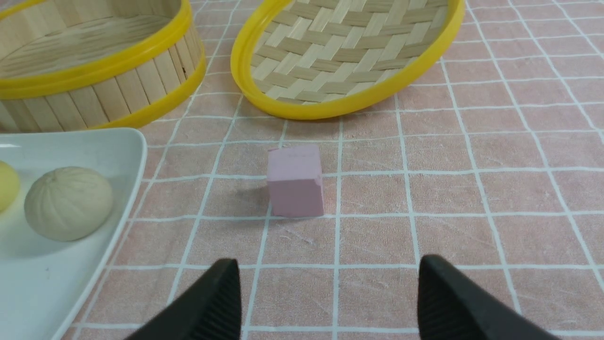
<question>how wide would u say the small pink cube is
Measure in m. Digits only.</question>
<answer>0.034</answer>
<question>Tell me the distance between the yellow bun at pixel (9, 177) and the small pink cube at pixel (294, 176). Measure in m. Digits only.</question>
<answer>0.215</answer>
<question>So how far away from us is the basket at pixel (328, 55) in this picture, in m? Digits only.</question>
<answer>0.417</answer>
